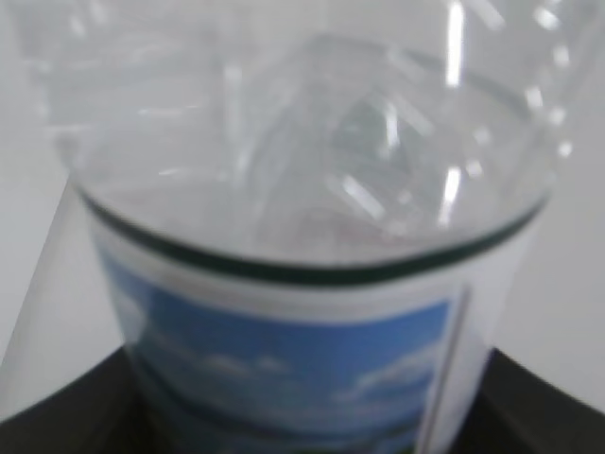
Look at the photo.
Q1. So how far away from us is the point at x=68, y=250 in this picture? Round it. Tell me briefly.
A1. Its depth is about 45 cm.

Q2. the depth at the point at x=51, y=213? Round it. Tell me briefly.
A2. Around 48 cm.

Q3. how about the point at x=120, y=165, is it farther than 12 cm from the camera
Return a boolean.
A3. true

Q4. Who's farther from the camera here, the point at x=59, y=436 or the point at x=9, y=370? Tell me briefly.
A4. Farther: the point at x=9, y=370

